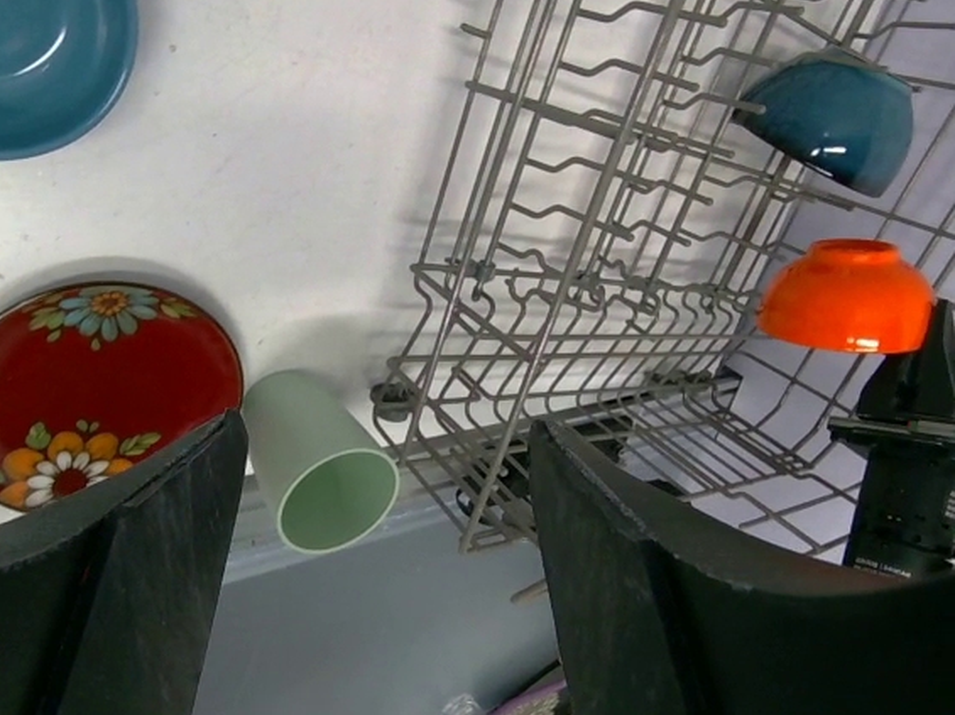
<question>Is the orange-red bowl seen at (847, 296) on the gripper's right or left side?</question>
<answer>Right</answer>
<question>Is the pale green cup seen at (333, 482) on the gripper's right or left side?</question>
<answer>Left</answer>
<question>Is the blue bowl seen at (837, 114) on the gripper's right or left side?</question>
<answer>Right</answer>
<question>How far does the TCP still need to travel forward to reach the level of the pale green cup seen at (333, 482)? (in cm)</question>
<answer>Around 12.9 cm</answer>
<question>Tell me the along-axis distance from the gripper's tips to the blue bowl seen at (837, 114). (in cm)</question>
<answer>Around 31.6 cm</answer>
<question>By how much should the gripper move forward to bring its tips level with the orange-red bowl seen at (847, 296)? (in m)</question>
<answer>Around 0.217 m</answer>
